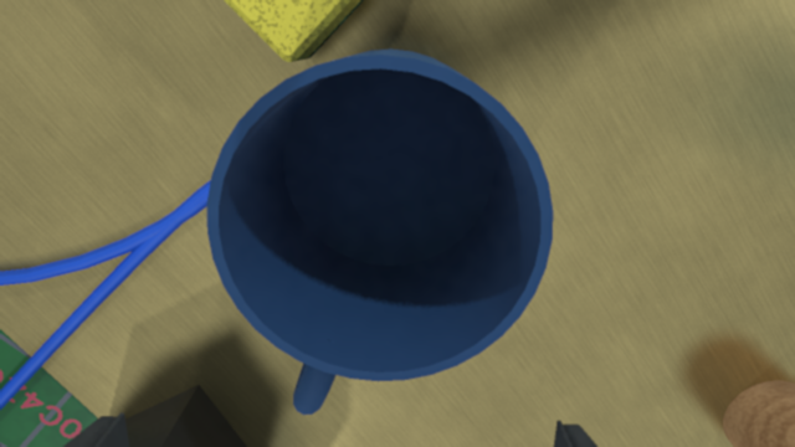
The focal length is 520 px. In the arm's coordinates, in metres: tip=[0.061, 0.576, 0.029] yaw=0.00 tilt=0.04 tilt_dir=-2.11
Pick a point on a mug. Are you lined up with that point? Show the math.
Mug: at (379, 220)
Going straight down, the gripper lands at: (373, 244)
Gap right in the picture: about 0.002 m
Gap up in the picture: about 0.010 m
Picture right, in the arm's axes = (cos(yaw), sin(yaw)) = (cos(0.00), sin(0.00)) = (1.000, 0.000)
Picture up, in the arm's axes = (-sin(yaw), cos(yaw)) = (0.000, 1.000)
Move = gap right * picture right + gap up * picture up = 0.002 * (1.000, 0.000) + 0.010 * (0.000, 1.000) = (0.002, 0.010) m
Goal = tip + move = (0.061, 0.576) + (0.002, 0.010) = (0.063, 0.586) m
Distance to move = sqrt(0.002^2 + 0.010^2) = 0.010 m
Lined up (within 0.02 m)? 0.010 < 0.02, so yes
